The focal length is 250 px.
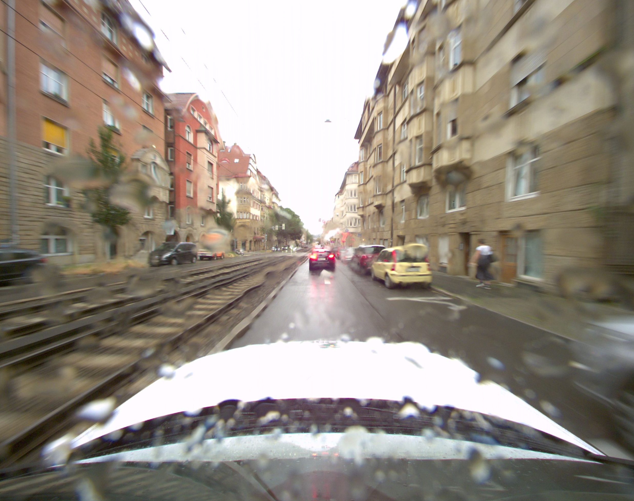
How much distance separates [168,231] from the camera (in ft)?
85.3

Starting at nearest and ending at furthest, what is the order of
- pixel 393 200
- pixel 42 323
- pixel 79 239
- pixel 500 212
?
1. pixel 42 323
2. pixel 500 212
3. pixel 79 239
4. pixel 393 200

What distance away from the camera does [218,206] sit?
107 ft

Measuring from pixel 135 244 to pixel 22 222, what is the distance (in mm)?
8465

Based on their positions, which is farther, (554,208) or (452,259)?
(452,259)

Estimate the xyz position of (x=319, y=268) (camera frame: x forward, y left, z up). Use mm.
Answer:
(15842, -131, -1113)

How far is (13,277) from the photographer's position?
938cm

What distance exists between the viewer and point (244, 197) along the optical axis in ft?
181

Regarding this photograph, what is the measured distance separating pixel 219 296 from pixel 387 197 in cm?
2039

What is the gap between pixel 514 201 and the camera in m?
8.70

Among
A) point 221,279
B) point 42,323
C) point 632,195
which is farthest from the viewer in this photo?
point 221,279

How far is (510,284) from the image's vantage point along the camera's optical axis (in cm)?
907

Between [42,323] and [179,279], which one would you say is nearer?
[42,323]

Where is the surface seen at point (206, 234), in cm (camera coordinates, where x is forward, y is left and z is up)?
(3587, 1598, 227)

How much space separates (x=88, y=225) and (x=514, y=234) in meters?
24.7

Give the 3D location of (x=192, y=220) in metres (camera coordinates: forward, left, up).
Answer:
(31.79, 16.00, 3.84)

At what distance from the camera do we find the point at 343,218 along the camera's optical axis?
66544mm

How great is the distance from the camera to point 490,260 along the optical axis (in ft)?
27.8

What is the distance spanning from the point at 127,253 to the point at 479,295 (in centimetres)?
2487

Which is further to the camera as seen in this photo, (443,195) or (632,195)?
(443,195)

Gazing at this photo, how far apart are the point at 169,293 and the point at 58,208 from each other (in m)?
14.5

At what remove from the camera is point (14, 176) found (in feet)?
42.6

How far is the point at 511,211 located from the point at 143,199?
27.0 metres
